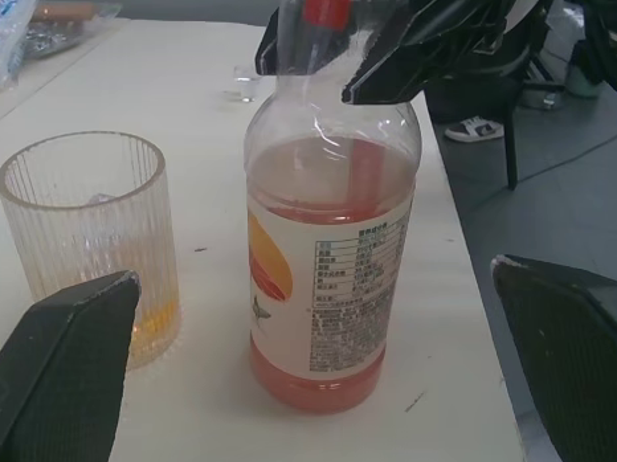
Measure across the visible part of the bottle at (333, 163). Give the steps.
Actual size ~ 5.8 cm
Edges: (245, 161), (417, 165)
Size in pixels = sqrt((417 - 245)**2 + (165 - 161)**2) = 172 px
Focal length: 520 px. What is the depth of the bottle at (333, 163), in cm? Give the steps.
Depth = focal length * actual size / size in pixels = 520 * 5.8 / 172 = 17.5 cm
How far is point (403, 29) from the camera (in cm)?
15.3
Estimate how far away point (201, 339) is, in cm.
26.3
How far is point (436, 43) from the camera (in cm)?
15.9
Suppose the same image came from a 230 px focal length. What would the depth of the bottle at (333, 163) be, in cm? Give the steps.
Depth = focal length * actual size / size in pixels = 230 * 5.8 / 172 = 7.8 cm
